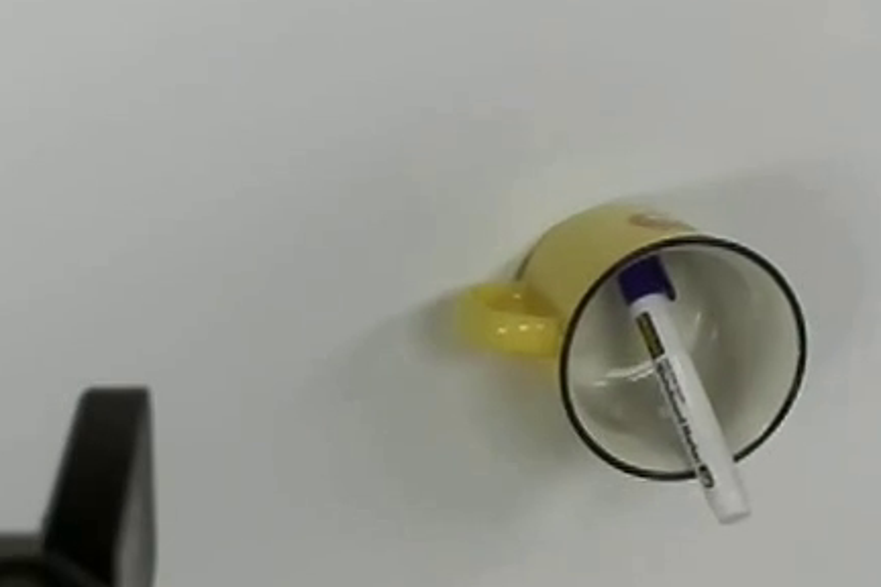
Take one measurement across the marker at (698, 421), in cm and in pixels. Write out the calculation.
Actual size ≈ 10.8 cm
Edge pixels: (635, 262), (737, 520)
Size in pixels = √((737 - 635)² + (520 - 262)²) = 277 px
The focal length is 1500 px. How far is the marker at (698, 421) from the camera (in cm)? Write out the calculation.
Distance = focal length · actual size / size in pixels = 1500 · 10.8 / 277 = 58.5 cm
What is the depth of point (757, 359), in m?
0.593
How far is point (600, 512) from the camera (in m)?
0.668
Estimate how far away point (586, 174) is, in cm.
62.5
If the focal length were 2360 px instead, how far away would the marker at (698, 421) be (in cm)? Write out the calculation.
Distance = focal length · actual size / size in pixels = 2360 · 10.8 / 277 = 92.0 cm
